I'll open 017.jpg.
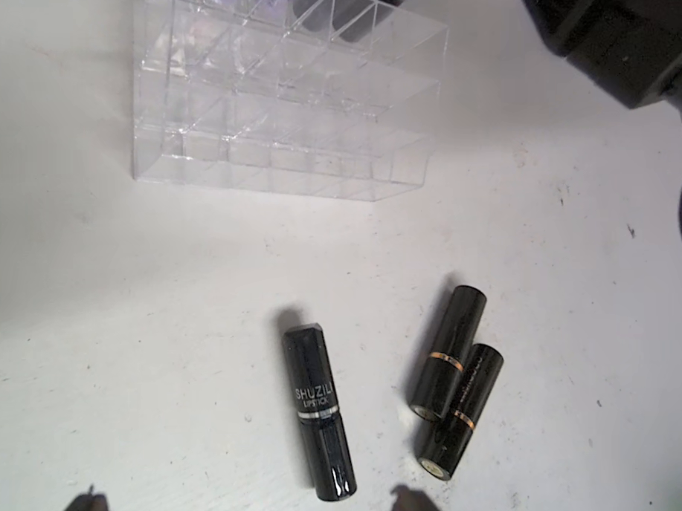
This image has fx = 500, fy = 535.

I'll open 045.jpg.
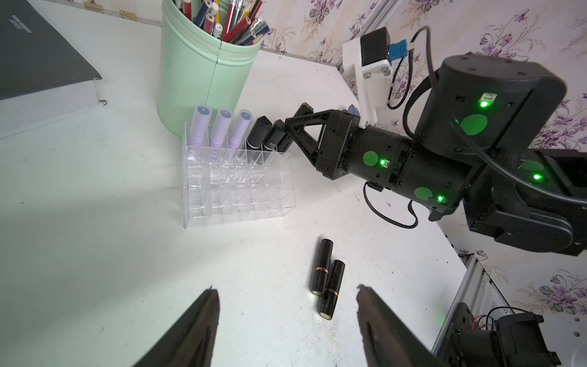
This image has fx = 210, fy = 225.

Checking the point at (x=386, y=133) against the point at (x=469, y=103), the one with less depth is the point at (x=469, y=103).
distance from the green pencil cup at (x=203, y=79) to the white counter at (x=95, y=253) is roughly 196 millimeters
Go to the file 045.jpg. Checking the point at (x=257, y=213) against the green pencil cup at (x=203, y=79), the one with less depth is the green pencil cup at (x=203, y=79).
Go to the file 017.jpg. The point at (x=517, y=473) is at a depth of 353 millimeters.
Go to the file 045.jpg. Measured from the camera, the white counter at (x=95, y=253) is 201 millimeters away.
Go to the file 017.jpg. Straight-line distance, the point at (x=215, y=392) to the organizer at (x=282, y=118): 135 millimeters.
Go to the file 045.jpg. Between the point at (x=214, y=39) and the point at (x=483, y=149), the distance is 241 millimeters.
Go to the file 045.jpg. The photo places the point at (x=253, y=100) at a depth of 422 millimeters.
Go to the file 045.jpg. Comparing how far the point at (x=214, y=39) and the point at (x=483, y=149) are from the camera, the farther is the point at (x=214, y=39).
